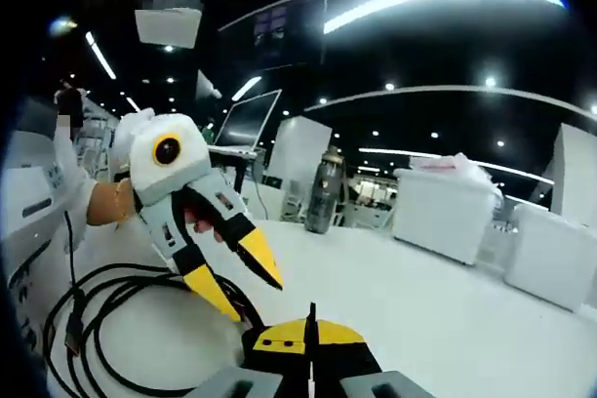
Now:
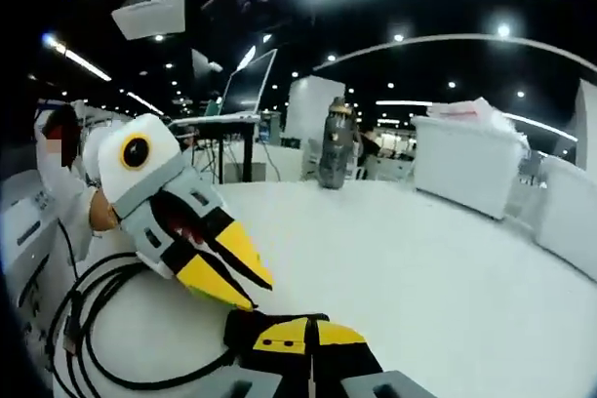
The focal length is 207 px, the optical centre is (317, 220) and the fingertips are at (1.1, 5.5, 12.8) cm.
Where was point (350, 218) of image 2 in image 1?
[337, 259]
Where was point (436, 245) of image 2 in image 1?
[414, 285]
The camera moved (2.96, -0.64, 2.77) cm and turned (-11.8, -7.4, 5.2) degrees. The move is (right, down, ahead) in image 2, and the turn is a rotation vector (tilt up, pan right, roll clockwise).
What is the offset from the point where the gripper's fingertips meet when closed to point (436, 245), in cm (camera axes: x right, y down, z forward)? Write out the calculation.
In image 1: (414, 285)
Lens distortion: too large to triangulate
Depth ≈ 27.0 cm
Right of the camera ≈ 17.7 cm
Down from the camera ≈ 3.6 cm
Offset = (right, down, depth) - fingertips = (17.7, 3.6, 27.0) - (1.1, 5.5, 12.8) = (16.6, -1.9, 14.2) cm
Between the fingers? no
